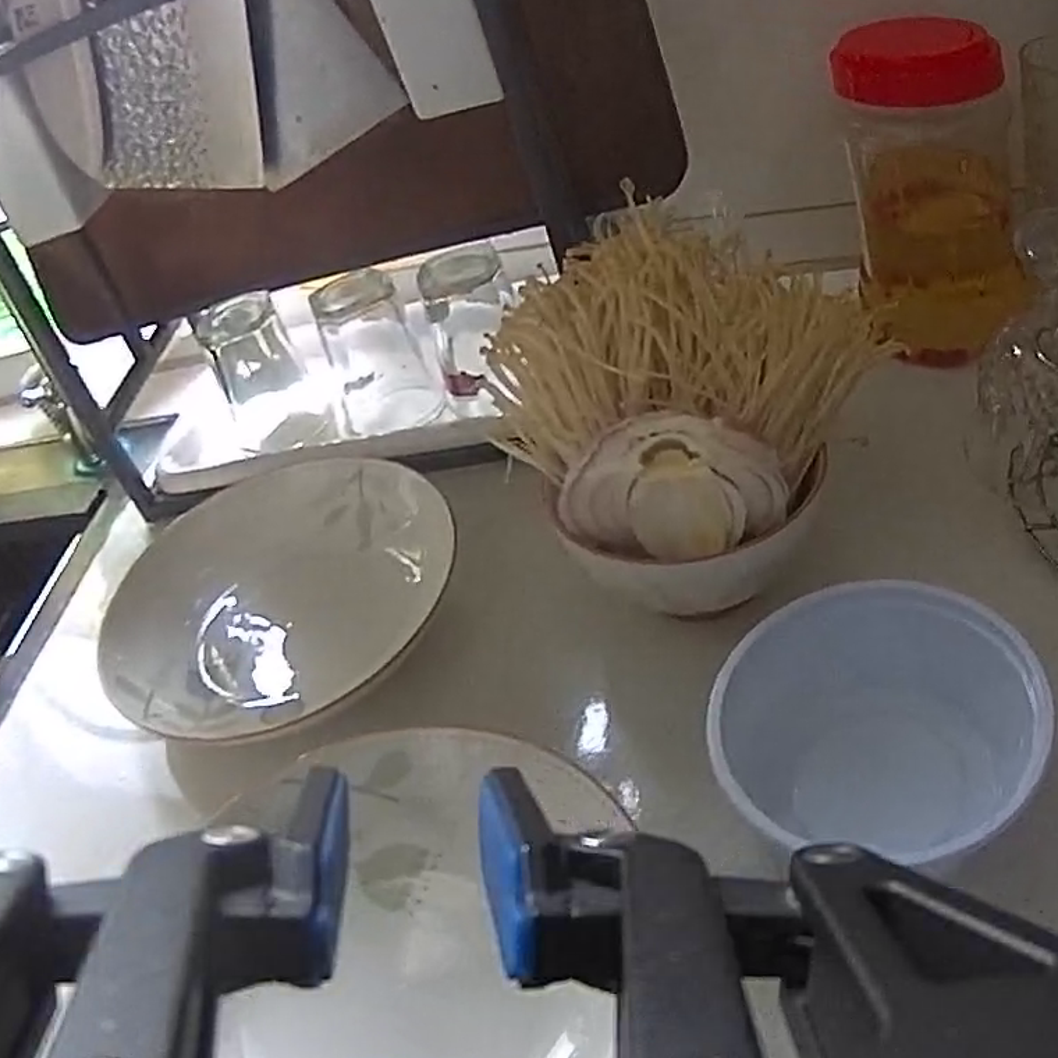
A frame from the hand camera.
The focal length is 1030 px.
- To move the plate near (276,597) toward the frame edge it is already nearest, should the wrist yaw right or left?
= right
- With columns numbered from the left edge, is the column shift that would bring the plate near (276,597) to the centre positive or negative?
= positive
